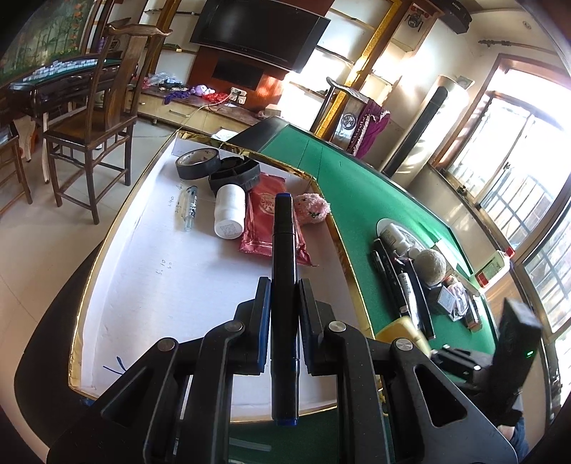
In m, what is the displacement from the camera's optical center to the white bottle? Use the axes x right, y down, z forward.
[-0.053, -0.023, 0.216]
Give me the signed offset of the black lid from the camera along each of the axes x right, y down, z forward, in m.
[-0.057, -0.069, 0.248]
Assuming the axes x right, y down, z forward, what is the location of the pink plush in m relative to the camera?
[0.038, -0.026, 0.287]
Please provide the camera-relative position of the tape roll as an (x, y, z) triple in m, using the convention x right, y down, z forward.
[-0.106, -0.088, 0.250]
